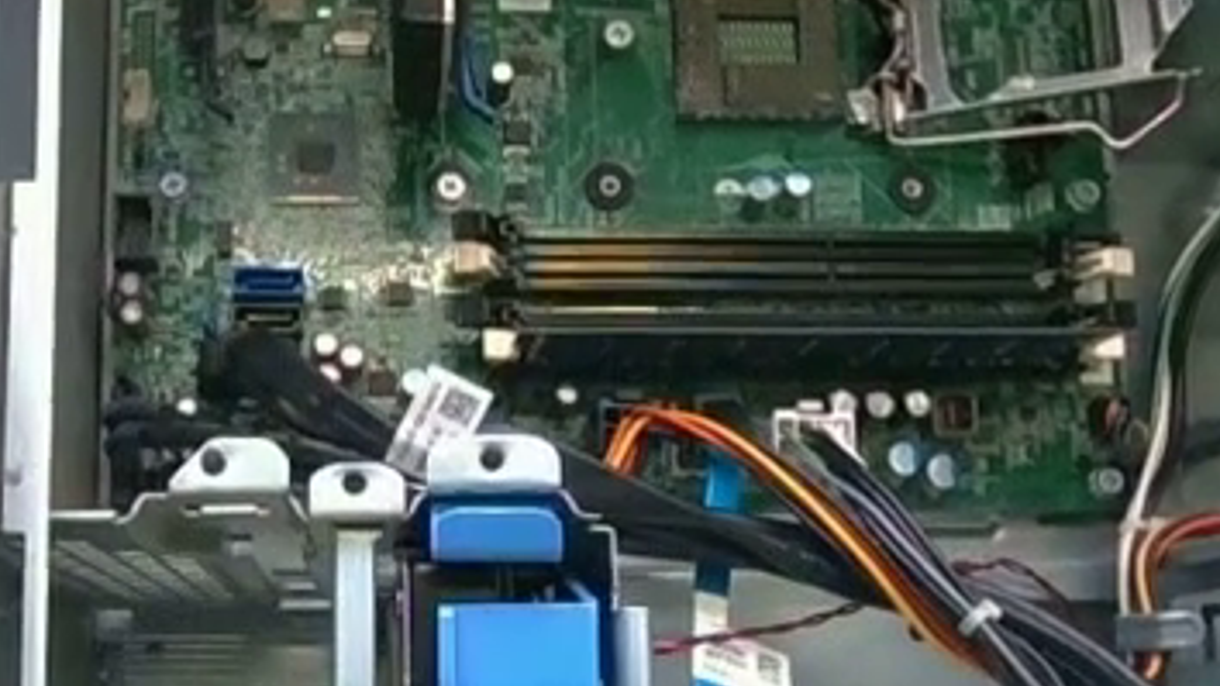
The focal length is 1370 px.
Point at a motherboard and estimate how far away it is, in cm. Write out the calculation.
Position in the image: (560, 15)
Endpoints: (115, 105), (1090, 105)
Apparent span = 1090 − 115 = 975 px
Real span ≈ 23.5 cm
Depth = focal length × real span / apparent span = 1370 × 23.5 / 975 = 33.0 cm
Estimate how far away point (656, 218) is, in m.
0.331
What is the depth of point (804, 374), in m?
0.314
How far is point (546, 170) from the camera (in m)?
0.332
